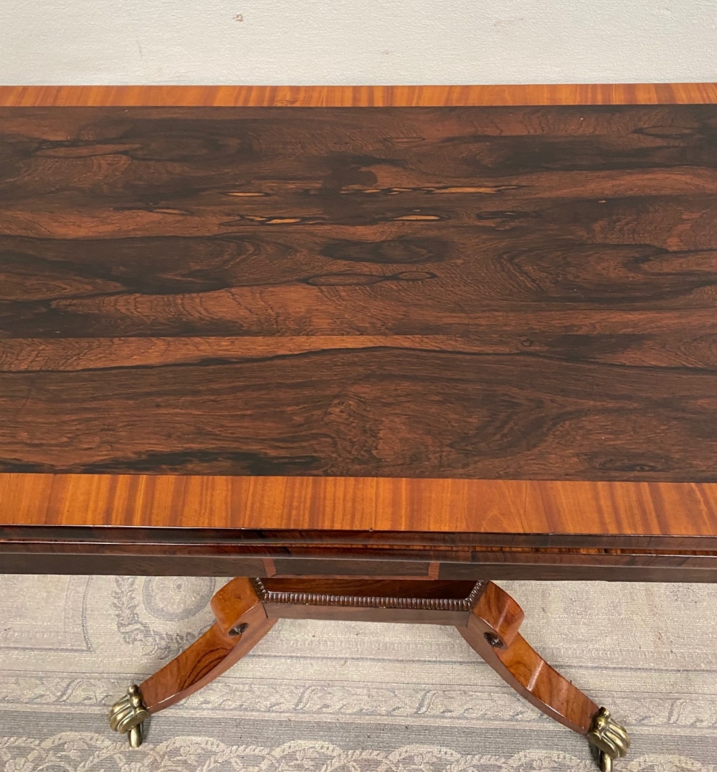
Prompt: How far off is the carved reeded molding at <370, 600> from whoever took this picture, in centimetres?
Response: 141.5 cm

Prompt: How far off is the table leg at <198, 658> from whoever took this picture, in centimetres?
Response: 151.2 cm

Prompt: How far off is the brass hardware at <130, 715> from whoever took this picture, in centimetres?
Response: 150.0 cm

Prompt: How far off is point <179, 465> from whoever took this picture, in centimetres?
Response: 110.7 cm

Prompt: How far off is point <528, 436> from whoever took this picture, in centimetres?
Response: 111.7 cm

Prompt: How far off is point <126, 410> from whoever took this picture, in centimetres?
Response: 114.0 cm

